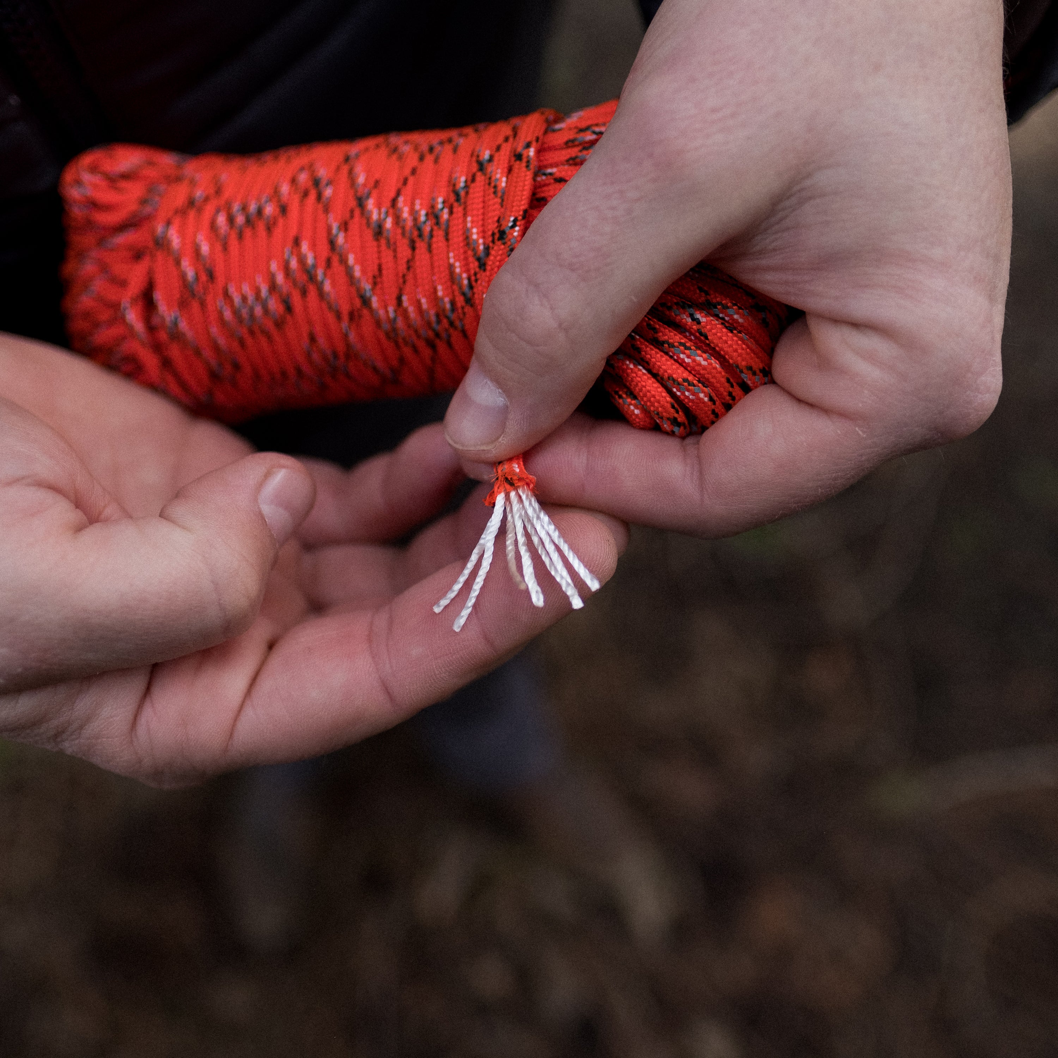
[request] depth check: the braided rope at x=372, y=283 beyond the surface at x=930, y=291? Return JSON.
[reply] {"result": true}
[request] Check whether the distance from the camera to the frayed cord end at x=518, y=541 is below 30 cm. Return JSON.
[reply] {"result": true}
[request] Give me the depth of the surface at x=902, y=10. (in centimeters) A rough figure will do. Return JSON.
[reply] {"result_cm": 18}
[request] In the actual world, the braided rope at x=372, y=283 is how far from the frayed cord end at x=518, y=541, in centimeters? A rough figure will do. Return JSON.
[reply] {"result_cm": 6}
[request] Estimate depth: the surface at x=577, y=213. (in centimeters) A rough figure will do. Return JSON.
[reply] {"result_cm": 19}
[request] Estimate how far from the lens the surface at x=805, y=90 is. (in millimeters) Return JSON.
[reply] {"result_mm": 180}
